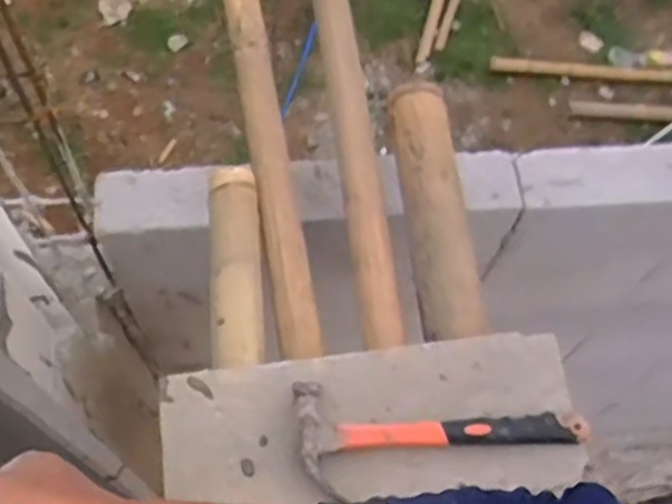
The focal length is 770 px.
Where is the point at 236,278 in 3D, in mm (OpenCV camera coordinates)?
(-108, 29, 830)

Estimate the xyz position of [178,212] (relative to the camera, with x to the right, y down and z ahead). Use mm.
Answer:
(-218, -55, 1055)

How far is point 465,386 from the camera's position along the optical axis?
2.568ft

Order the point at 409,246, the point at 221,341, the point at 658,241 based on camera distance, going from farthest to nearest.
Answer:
the point at 658,241 → the point at 409,246 → the point at 221,341

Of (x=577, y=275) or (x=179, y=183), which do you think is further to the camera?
(x=577, y=275)

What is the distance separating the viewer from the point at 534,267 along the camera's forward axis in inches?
58.05

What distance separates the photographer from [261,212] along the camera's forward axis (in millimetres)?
892

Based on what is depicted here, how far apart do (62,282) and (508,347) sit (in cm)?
80.5

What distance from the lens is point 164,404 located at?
0.761 metres

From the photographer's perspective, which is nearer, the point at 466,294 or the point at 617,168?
the point at 466,294

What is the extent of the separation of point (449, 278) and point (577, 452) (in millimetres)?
224

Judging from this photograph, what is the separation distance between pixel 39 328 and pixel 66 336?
0.092m

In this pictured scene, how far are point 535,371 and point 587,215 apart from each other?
56.9cm

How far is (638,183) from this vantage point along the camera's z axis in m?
1.191

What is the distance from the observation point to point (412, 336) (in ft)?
2.830

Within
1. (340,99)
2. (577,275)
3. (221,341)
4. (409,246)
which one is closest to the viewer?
(221,341)

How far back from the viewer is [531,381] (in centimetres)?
78.6

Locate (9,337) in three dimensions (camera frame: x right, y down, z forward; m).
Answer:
(-0.342, 0.089, 0.787)

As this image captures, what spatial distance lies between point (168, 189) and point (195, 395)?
1.275 ft

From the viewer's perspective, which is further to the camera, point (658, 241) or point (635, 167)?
point (658, 241)

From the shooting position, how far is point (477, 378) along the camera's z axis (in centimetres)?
78.7

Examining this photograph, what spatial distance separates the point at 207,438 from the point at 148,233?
40.6 centimetres

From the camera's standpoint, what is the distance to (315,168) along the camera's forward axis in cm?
111.8
